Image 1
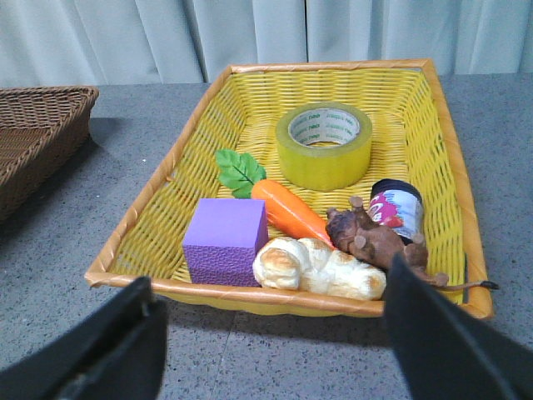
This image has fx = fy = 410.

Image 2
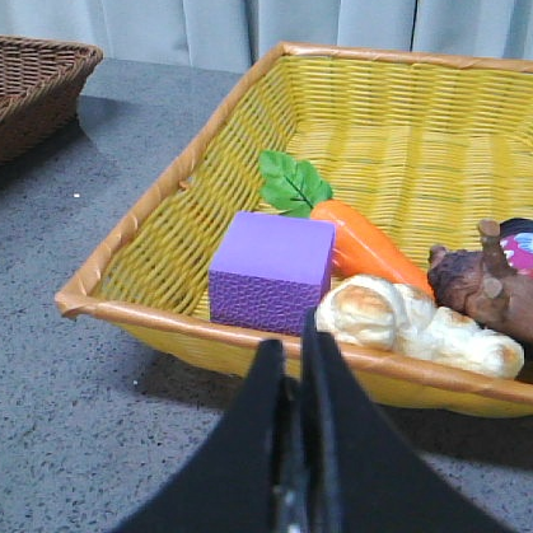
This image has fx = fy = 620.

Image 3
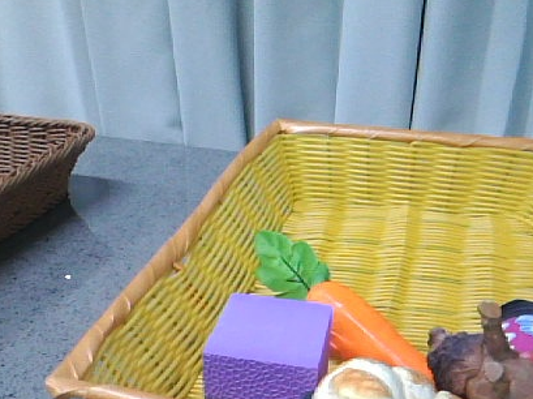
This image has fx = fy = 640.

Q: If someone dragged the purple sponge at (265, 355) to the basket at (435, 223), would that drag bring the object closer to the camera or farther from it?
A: farther
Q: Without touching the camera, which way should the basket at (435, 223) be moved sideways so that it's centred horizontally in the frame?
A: left
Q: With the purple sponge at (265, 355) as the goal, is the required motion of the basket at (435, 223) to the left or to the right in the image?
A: left
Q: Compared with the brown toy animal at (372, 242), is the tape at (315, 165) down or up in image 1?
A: up
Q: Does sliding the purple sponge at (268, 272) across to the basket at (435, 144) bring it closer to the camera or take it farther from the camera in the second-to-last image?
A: farther
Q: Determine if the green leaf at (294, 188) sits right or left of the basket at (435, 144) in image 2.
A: left
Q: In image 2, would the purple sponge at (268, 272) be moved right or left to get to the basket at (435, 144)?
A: right
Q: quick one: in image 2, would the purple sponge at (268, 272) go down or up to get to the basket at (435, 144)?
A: up
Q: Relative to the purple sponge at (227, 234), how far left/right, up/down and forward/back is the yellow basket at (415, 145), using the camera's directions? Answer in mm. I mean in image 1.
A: right: 207, then up: 87, then forward: 150
